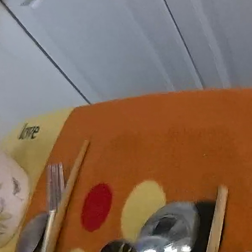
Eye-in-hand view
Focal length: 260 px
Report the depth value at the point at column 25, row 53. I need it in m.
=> Approx. 0.769 m.
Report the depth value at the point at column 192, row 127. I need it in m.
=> Approx. 0.176 m.
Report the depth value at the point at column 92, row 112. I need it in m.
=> Approx. 0.261 m.
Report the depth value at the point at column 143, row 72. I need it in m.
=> Approx. 0.736 m.
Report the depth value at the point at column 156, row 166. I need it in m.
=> Approx. 0.172 m.
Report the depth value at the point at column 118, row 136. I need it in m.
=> Approx. 0.214 m.
